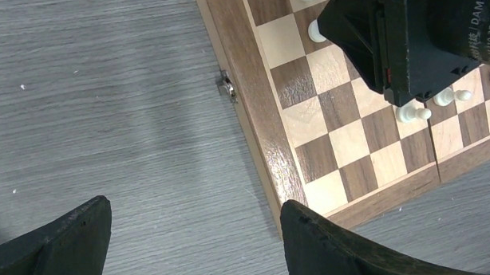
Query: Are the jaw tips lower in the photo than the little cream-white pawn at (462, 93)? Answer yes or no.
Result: yes
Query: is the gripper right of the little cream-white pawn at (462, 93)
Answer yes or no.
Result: no
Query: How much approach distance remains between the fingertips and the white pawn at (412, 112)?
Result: 11.8 cm
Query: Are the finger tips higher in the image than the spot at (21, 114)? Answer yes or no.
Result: no
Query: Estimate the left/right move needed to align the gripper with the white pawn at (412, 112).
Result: 16.8 cm to the right
